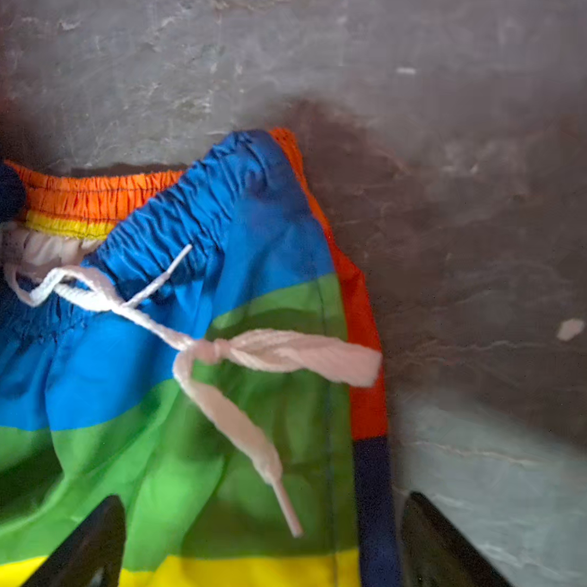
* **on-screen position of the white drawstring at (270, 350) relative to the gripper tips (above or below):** above
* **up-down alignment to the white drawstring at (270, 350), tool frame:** up 35 millimeters
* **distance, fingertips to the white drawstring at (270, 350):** 41 millimeters
